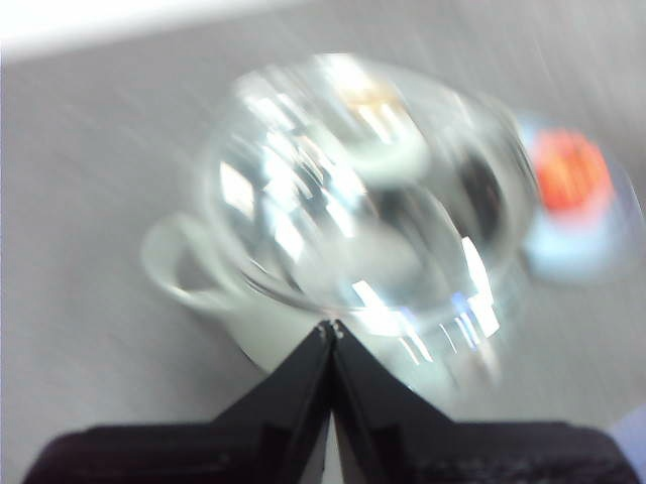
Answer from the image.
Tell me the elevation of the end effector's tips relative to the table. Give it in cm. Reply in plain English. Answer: The fingertips are 24.2 cm off the table.
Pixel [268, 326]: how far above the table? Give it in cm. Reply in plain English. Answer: Pixel [268, 326] is 10.2 cm above the table.
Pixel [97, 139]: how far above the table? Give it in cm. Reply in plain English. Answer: Measured up from the table, pixel [97, 139] is at 0.0 cm.
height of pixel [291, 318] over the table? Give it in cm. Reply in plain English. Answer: Relative to the table, the height of pixel [291, 318] is 12.2 cm.
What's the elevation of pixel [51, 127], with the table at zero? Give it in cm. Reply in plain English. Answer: Pixel [51, 127] is 0.0 cm above the table.
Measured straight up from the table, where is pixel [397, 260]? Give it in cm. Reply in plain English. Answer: Relative to the table, the height of pixel [397, 260] is 2.5 cm.
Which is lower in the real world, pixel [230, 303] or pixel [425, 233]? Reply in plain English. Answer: The one that's lower is pixel [425, 233].
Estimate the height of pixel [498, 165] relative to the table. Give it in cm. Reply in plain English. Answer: Pixel [498, 165] is 12.4 cm above the table.
